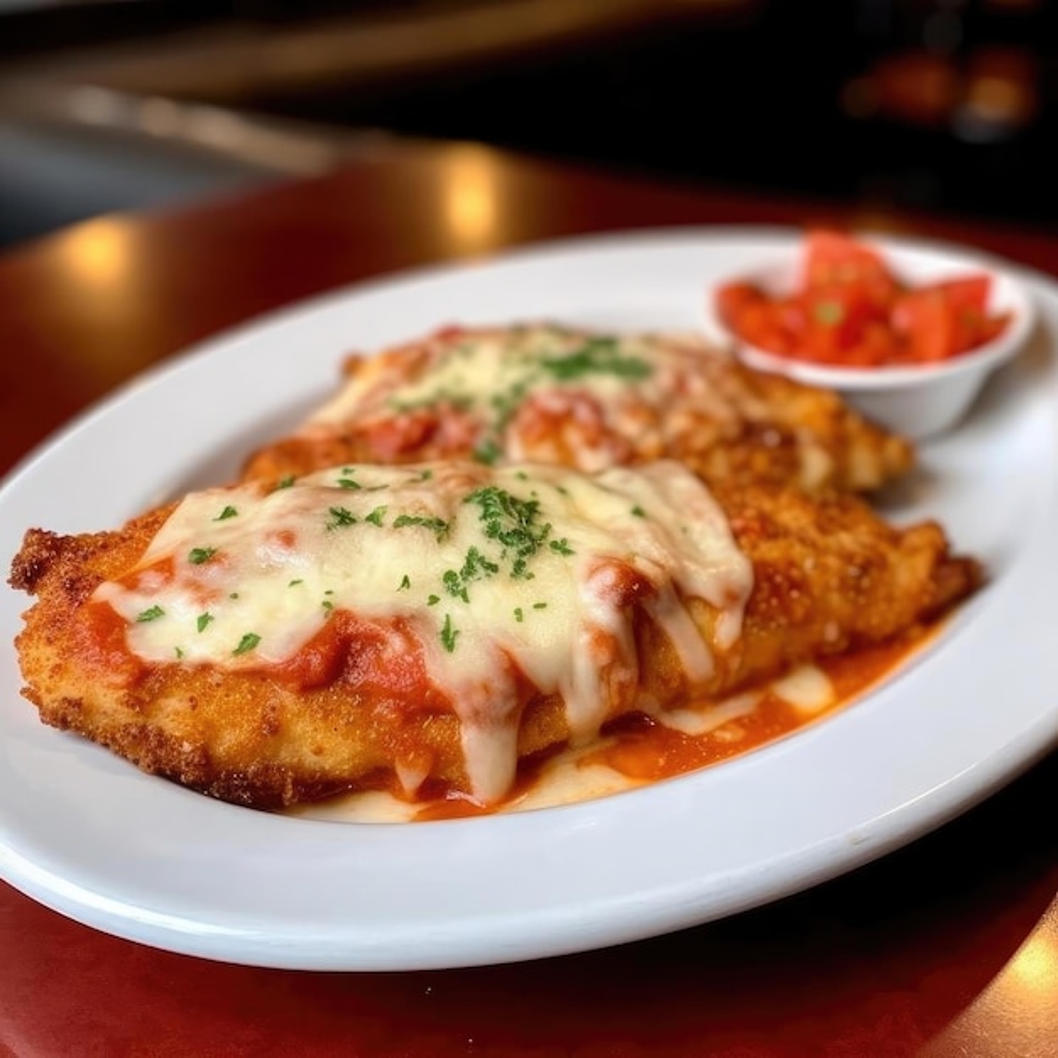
From the image, estimate how long the breaded chicken cutlet at pixel column 443, row 617 really is. I need it in inches. Round it. -> 7
Which has the bigger maximum extent, the white ceramic dish at pixel column 899, row 386 or the melted mozzarella cheese at pixel column 447, row 580? -> melted mozzarella cheese
between the white ceramic dish at pixel column 899, row 386 and the breaded chicken cutlet at pixel column 443, row 617 which is further from camera -> white ceramic dish
Between the white ceramic dish at pixel column 899, row 386 and the breaded chicken cutlet at pixel column 443, row 617, what's the distance? I need it in inches. Round it. -> 7
